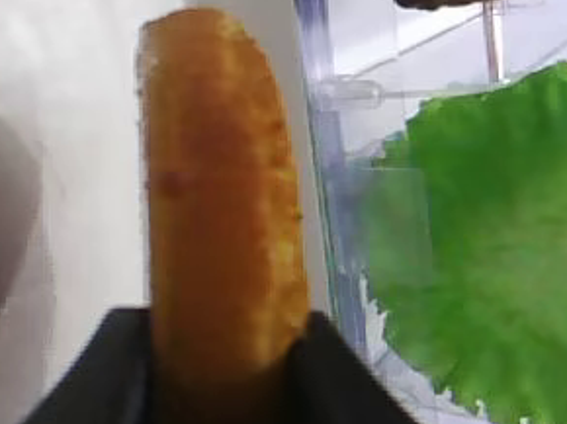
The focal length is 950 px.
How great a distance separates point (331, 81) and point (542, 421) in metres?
0.125

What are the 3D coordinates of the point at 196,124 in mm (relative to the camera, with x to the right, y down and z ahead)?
(-10, -10, 106)

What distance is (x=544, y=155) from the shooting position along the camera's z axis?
0.990ft

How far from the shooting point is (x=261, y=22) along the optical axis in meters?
0.239

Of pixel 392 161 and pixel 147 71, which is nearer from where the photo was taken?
pixel 147 71

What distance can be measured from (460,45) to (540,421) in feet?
0.540

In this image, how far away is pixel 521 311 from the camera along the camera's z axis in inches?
12.43

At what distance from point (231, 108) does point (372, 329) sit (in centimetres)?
22.8

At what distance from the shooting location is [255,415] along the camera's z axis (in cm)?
10.4

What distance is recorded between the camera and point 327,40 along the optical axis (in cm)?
30.3

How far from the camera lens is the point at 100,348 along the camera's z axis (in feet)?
0.340

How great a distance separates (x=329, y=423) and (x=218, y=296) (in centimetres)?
2.0

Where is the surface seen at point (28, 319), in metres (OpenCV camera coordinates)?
(-0.053, 0.022, 0.196)

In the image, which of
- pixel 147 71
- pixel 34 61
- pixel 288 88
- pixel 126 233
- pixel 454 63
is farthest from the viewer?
pixel 454 63

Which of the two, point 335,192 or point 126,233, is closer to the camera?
point 126,233

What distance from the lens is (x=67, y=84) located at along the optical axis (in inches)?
7.94

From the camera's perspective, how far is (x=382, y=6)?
0.333 metres

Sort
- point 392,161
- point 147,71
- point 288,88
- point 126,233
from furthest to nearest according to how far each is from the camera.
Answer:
point 392,161
point 288,88
point 126,233
point 147,71

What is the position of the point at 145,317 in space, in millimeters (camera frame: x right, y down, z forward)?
(-16, 13, 114)

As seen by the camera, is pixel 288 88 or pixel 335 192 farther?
pixel 335 192

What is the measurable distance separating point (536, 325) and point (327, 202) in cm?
7.7

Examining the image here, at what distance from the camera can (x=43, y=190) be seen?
0.648ft
